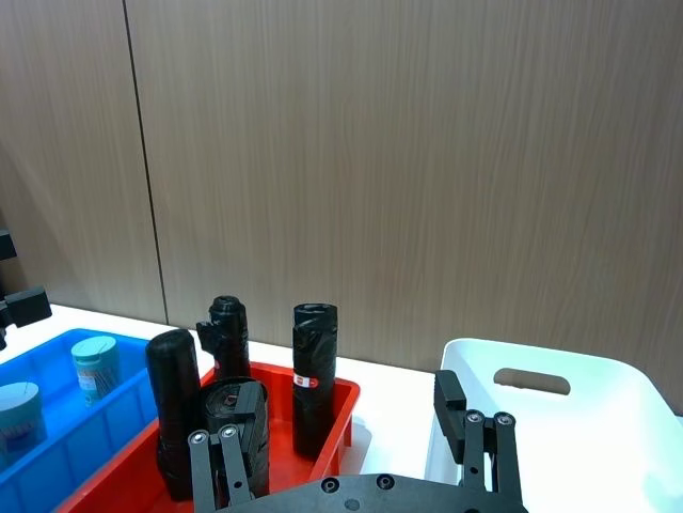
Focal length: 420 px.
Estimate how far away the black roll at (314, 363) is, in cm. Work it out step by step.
True span ≈ 16.3 cm
Edges: (314, 304), (314, 456)
Span in the image = 456 - 304 = 152 px
Distance = focal length · true span / span in the image = 420 · 16.3 / 152 = 45.0 cm
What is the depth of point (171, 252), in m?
0.699
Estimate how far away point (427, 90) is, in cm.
50.5
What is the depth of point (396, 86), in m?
0.515
